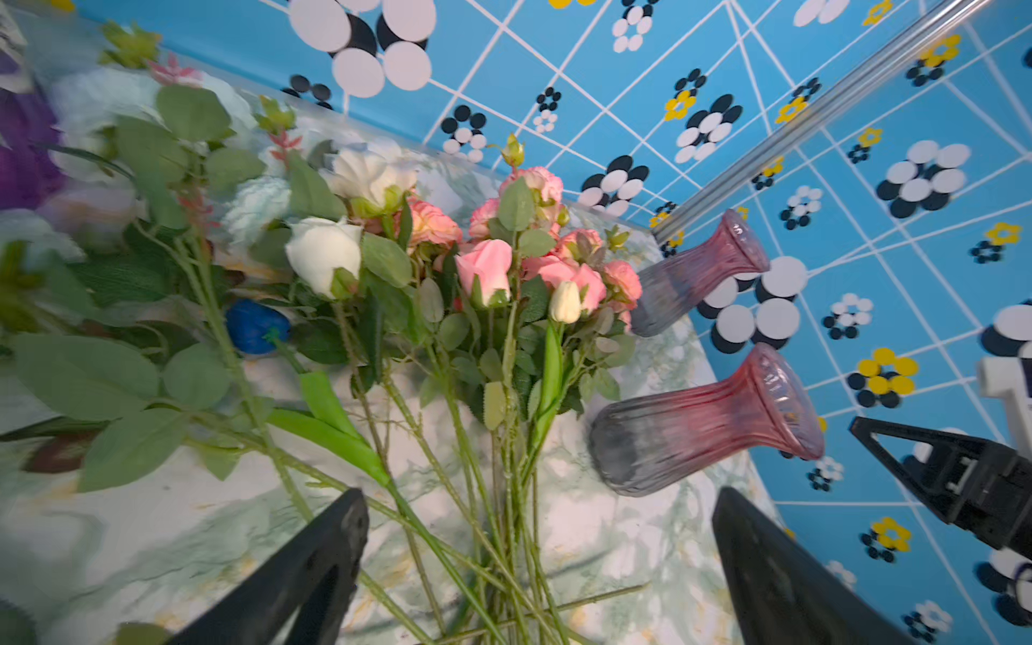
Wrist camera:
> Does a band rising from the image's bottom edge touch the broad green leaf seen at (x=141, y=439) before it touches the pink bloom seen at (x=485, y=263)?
yes
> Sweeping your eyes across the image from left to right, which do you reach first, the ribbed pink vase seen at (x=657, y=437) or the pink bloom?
the pink bloom
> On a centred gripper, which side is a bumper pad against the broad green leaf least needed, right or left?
right
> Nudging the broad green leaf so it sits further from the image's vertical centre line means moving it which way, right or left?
left
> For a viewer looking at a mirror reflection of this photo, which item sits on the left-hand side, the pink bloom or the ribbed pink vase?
the ribbed pink vase
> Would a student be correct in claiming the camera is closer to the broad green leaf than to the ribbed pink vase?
yes
